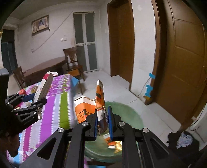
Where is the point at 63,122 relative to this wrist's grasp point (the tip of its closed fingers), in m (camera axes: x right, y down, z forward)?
(-0.153, 0.093, 0.126)

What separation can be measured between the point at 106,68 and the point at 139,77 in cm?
145.8

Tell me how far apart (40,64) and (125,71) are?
232.8cm

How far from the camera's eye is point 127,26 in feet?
4.364

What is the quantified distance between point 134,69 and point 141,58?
283mm

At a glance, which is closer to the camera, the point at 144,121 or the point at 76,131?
the point at 76,131

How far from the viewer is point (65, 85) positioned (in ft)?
1.650

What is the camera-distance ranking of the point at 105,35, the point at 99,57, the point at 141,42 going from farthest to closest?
the point at 99,57 > the point at 105,35 > the point at 141,42

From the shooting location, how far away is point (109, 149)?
29.0cm

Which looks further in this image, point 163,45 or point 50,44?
point 50,44

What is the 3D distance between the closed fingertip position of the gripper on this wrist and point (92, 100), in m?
0.031

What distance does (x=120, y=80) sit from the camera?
6.975 ft

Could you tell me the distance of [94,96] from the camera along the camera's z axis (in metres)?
1.603

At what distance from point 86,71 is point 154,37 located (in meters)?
2.356

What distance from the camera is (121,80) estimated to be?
209.1 centimetres

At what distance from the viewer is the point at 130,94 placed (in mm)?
1596

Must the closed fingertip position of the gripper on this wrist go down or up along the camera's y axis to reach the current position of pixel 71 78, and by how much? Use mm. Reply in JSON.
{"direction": "up", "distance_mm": 135}

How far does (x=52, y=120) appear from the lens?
0.260 m

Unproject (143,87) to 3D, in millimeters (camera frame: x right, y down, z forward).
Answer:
(705, -14, 1267)

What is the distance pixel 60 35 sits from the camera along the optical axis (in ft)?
5.551

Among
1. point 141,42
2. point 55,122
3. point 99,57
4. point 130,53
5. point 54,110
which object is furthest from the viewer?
point 99,57

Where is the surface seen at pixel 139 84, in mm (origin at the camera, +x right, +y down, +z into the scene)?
(656, -65, 1367)

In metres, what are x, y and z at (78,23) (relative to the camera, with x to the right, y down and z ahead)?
(-0.758, -1.983, 1.740)

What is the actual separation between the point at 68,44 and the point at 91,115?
2.502 metres

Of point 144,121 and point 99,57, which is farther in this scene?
point 99,57

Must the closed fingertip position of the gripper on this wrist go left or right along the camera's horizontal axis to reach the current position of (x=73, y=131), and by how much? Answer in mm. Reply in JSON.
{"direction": "left", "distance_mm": 29}

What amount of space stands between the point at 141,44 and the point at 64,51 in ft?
6.509
